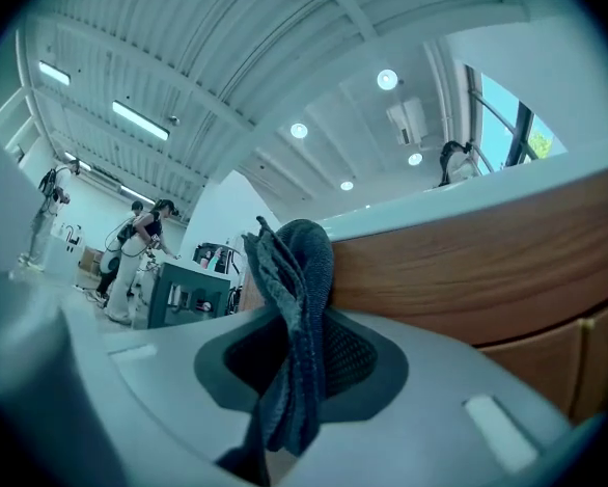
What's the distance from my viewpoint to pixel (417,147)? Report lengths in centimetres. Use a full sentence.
From the viewpoint of this photo, pixel (417,147) is 436.0 cm away.
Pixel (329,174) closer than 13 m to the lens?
Yes.
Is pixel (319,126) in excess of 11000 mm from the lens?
No.
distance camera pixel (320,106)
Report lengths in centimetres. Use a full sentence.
Pixel (320,106) has a depth from the camera of 396.3 cm.
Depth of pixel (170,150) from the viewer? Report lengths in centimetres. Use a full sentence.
From the viewpoint of this photo, pixel (170,150) is 228.3 cm away.
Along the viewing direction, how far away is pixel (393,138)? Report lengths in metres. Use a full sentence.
Relative to the camera, pixel (393,138) sits at a depth of 4.602 m.
